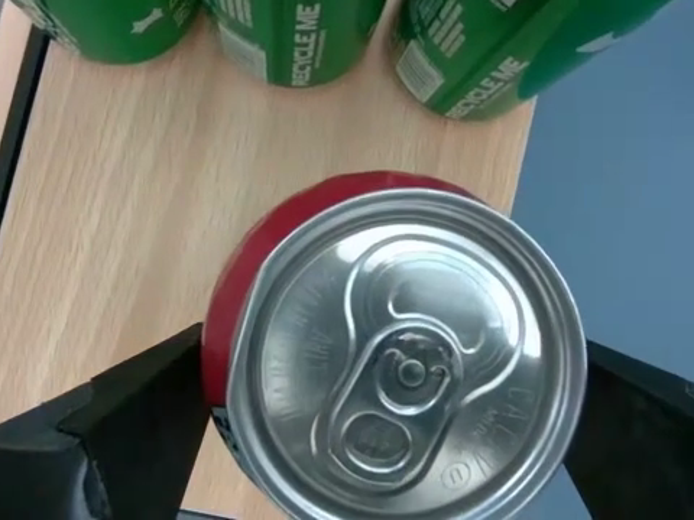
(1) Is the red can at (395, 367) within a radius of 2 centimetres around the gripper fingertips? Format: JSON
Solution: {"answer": false}
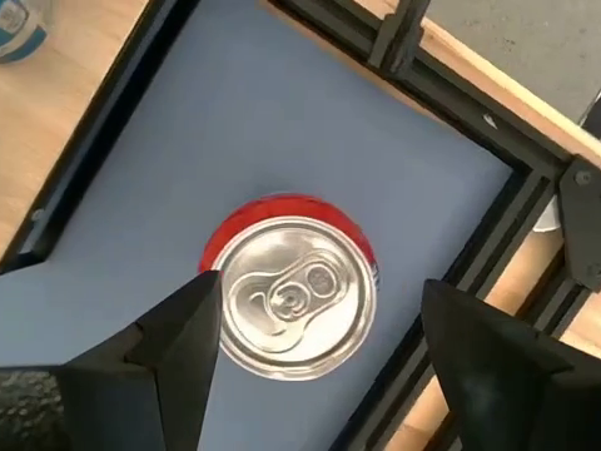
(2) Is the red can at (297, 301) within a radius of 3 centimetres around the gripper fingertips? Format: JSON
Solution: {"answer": true}
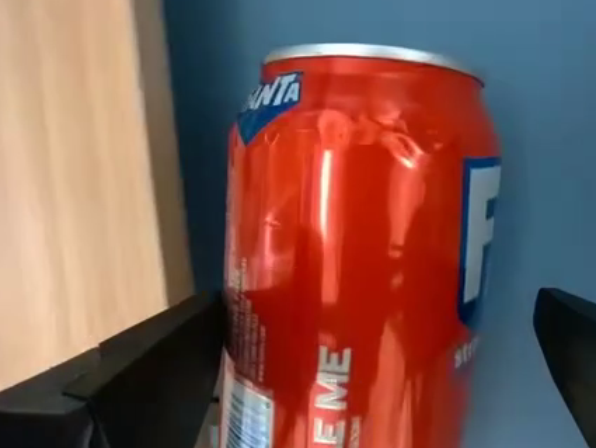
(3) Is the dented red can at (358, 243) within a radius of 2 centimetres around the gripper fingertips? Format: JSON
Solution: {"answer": false}
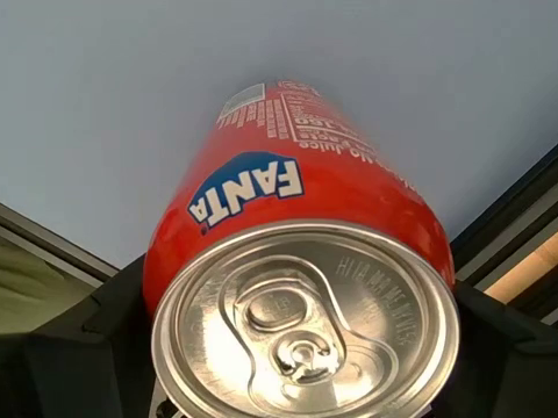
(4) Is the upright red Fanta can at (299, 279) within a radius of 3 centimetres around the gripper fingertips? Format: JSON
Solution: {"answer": false}
